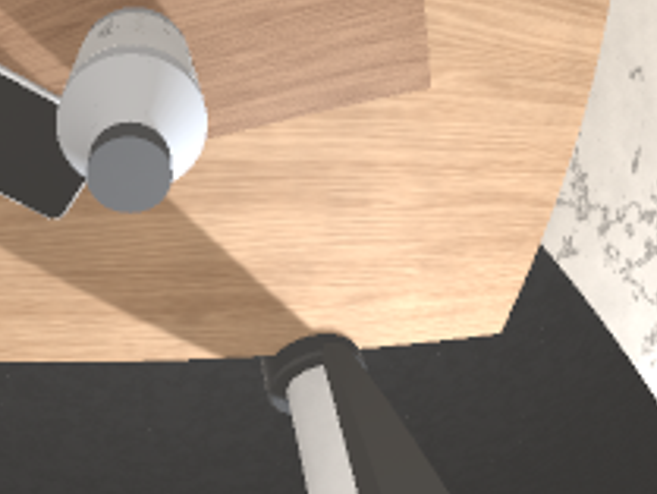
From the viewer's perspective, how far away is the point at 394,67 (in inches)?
13.11

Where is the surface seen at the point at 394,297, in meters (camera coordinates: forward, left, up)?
(0.457, -0.057, -0.041)

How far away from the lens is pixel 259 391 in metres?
1.596

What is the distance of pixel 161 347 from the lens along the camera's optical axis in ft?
1.381

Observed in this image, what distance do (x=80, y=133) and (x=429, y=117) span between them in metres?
0.247

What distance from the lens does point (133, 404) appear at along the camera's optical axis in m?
1.497

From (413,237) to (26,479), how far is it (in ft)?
6.159

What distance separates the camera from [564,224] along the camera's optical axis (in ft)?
2.176

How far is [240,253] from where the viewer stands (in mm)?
385

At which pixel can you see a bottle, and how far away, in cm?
(133, 105), 18.1 cm

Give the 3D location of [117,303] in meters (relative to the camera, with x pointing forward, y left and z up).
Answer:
(0.382, 0.157, -0.043)

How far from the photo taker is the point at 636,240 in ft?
1.788

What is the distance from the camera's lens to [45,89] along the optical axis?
0.271 m
